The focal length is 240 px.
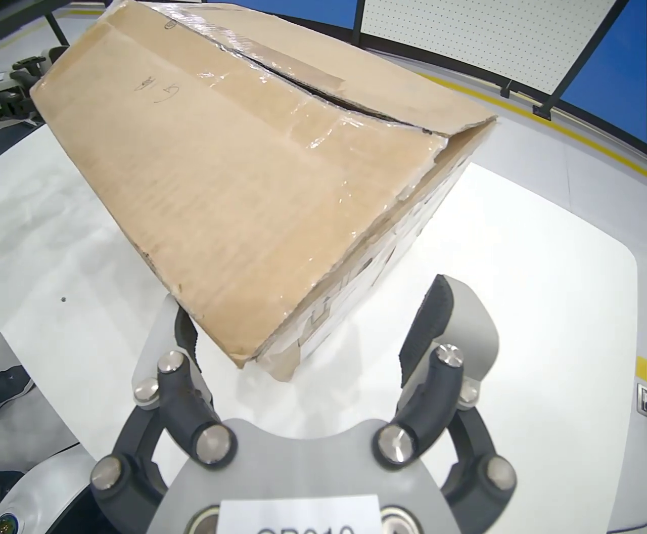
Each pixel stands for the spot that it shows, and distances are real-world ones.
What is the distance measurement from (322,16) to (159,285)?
2.550m

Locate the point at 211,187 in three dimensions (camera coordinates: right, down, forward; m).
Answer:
(-0.052, -0.044, 0.124)

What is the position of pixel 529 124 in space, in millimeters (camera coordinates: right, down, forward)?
(1481, -1024, 1491)

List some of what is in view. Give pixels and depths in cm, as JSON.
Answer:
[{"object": "box", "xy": [242, 167], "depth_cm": 12.5}]

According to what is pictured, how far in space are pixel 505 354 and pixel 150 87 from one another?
1.274 ft

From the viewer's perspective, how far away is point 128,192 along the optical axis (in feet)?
0.426

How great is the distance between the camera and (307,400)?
0.771ft

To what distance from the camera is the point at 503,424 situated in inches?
8.98

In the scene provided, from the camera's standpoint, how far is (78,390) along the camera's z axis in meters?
0.231

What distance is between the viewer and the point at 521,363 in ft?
0.826

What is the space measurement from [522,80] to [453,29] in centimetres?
59.3

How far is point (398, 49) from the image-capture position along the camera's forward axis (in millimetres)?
1715

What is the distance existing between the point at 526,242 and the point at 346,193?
34.5cm

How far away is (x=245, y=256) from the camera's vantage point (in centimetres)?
11.1

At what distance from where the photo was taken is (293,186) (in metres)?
0.119

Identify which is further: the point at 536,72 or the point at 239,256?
the point at 536,72

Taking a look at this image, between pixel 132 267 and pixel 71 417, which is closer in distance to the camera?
pixel 71 417

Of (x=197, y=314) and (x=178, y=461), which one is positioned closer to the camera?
(x=197, y=314)
